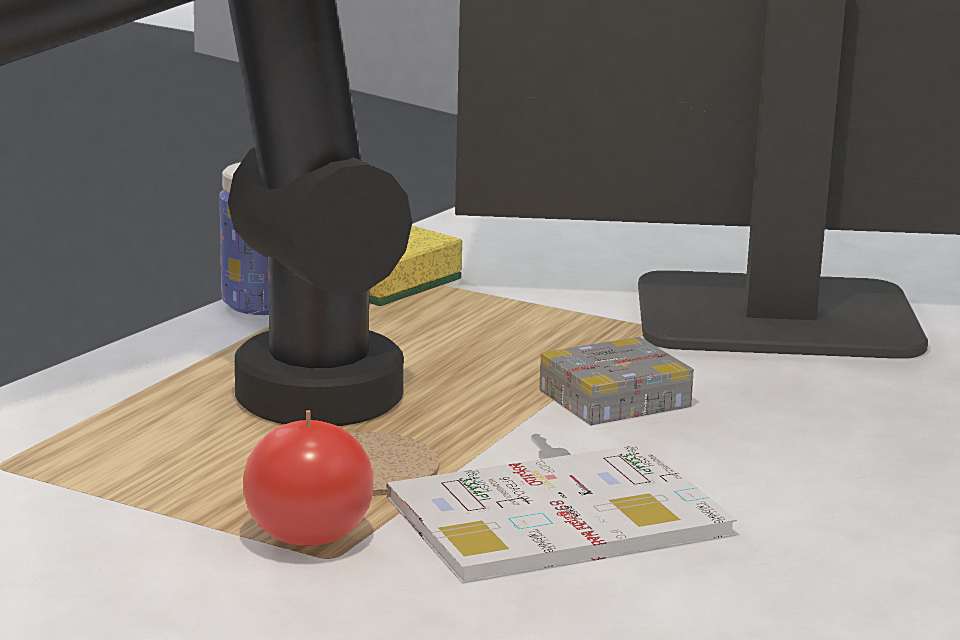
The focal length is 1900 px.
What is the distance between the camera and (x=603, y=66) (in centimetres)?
146.7

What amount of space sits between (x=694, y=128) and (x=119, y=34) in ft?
20.01

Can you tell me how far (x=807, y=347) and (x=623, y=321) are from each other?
15.1 centimetres

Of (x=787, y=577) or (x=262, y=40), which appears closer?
(x=787, y=577)

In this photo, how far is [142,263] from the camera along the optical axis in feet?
15.27

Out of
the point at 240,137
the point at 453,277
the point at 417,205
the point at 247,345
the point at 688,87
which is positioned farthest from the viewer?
the point at 240,137

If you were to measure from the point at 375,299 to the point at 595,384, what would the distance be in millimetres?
289

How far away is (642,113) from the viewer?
1.48 meters

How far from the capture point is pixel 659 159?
1489 millimetres

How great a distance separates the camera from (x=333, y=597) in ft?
3.50

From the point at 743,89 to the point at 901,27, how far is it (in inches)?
5.01

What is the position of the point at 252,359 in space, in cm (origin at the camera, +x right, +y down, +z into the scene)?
(-15.7, 2.7, 131.5)

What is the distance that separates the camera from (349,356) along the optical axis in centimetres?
130.9

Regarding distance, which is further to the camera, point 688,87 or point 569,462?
point 688,87

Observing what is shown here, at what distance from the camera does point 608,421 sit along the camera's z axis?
131.5cm

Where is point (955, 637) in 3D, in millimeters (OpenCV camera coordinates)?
(261, 174, 1041)

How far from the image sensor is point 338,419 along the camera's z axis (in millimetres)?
1291
